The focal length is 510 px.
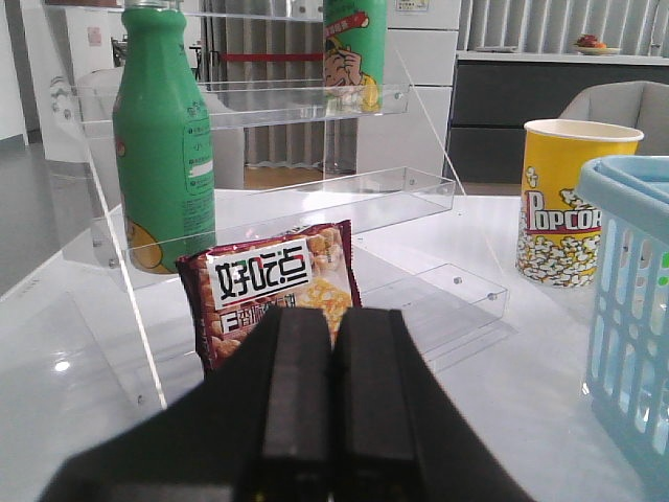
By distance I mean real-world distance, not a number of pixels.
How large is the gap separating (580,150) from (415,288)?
8.92 inches

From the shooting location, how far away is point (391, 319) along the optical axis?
0.11 metres

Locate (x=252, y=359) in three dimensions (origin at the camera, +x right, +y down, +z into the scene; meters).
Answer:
(-0.015, 0.024, 0.093)

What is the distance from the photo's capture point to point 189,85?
354mm

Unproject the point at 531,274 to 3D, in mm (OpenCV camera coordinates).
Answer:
(233, 55, 611)

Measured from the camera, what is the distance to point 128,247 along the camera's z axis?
38.4 cm

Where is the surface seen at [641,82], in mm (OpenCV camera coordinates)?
(952, -453, 1608)

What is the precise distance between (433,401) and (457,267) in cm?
57.9

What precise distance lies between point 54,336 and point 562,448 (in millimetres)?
439

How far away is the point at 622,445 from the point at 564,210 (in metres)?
0.27

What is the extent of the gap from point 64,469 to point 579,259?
601 mm

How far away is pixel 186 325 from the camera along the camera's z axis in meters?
0.50

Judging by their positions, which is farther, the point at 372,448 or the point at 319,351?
the point at 319,351

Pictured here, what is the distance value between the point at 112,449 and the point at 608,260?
0.37 m

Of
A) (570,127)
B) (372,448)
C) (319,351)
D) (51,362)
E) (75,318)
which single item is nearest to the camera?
(372,448)

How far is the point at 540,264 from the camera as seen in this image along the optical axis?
597 millimetres

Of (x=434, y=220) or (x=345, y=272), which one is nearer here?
(x=345, y=272)

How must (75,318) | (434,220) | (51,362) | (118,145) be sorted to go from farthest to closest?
(434,220)
(75,318)
(51,362)
(118,145)

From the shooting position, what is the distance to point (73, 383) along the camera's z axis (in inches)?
16.41

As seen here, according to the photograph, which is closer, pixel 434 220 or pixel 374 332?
pixel 374 332

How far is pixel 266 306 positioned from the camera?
14.44 inches

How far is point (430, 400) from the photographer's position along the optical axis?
8.3 centimetres

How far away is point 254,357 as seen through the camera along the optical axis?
0.09 meters
